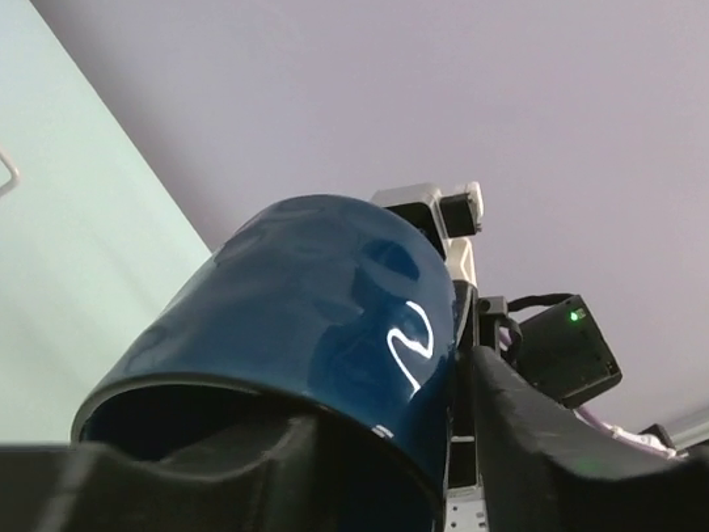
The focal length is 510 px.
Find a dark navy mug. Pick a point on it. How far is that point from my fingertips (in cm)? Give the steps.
Where the fingertips would meet: at (409, 358), depth ≈ 14.9 cm
Dark navy mug: at (323, 309), depth ≈ 11.8 cm
Ahead = object depth − fingertip depth = 11.8 − 14.9 = -3.1 cm
Right of the fingertips ≈ -1.9 cm
Down from the fingertips ≈ -1.5 cm
Total distance = √(ahead² + right² + down²) = √((-3.1)² + (-1.9)² + (-1.5)²) = 3.9 cm
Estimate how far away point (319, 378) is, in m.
0.103
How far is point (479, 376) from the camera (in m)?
0.118
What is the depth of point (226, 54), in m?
0.660
